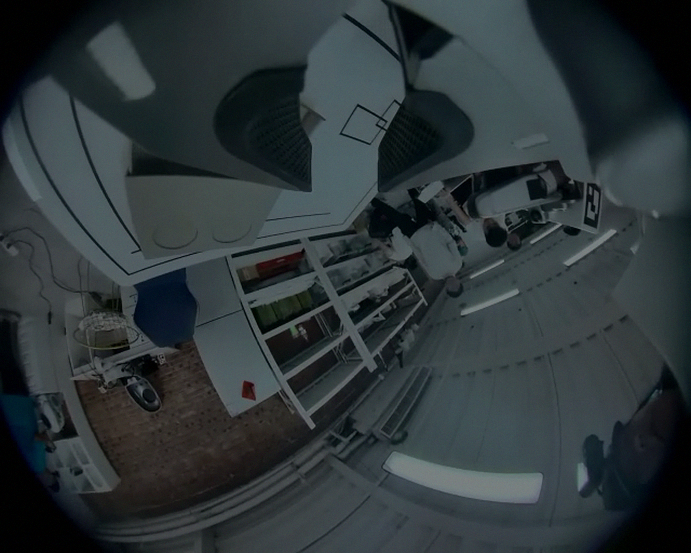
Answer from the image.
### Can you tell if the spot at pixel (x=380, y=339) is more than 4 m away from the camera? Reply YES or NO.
NO

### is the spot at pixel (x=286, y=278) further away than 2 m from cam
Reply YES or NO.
YES

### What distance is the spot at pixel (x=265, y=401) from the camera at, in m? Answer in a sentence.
The spot at pixel (x=265, y=401) sits 1.59 m from the camera.

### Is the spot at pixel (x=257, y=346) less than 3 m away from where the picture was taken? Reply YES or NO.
YES

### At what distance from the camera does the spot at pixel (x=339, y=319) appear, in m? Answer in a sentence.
The camera is separated from the spot at pixel (x=339, y=319) by 2.58 m.

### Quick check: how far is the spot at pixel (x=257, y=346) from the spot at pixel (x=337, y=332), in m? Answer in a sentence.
The estimated distance from the spot at pixel (x=337, y=332) to the spot at pixel (x=257, y=346) is 1.21 m.

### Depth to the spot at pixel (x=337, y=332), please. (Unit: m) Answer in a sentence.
The scene depth at the spot at pixel (x=337, y=332) is 2.32 m.

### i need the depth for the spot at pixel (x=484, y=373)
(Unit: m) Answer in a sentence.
The estimated depth of the spot at pixel (x=484, y=373) from the camera is 1.61 m.

